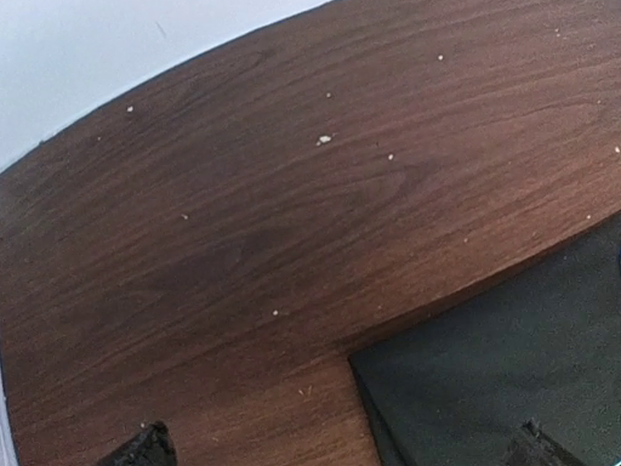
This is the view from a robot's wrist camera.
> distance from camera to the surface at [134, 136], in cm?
Roughly 36.2 cm from the viewpoint.
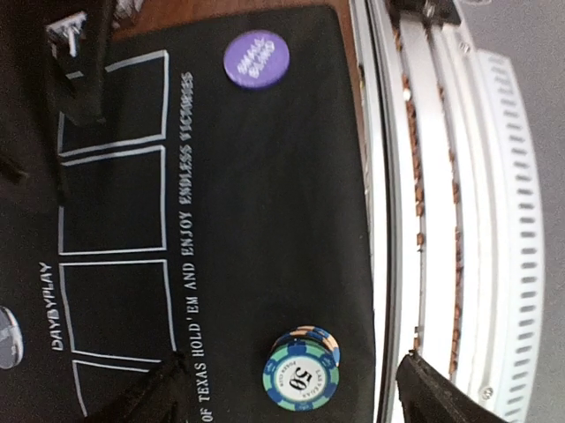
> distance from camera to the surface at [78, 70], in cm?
Roughly 18.7 cm from the viewpoint.
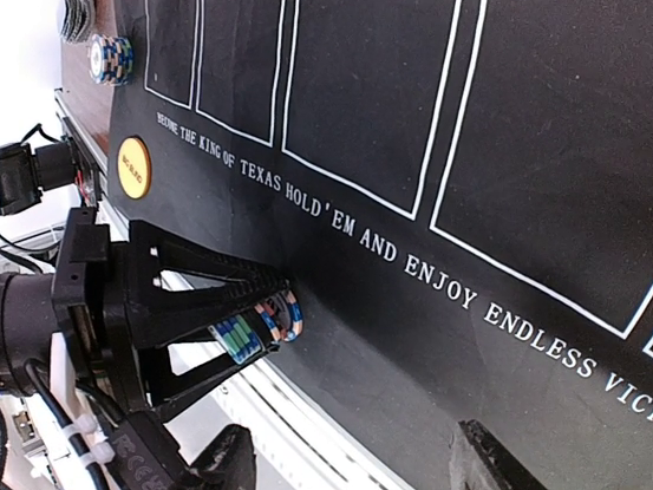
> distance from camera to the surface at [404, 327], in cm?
Roughly 15.0 cm from the viewpoint.
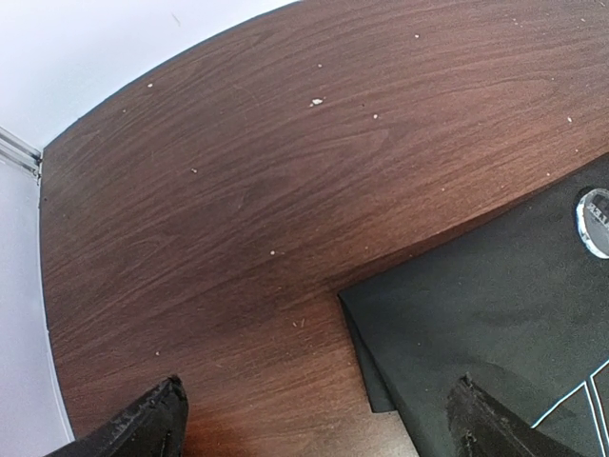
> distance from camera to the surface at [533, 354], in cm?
Roughly 18.3 cm from the viewpoint.
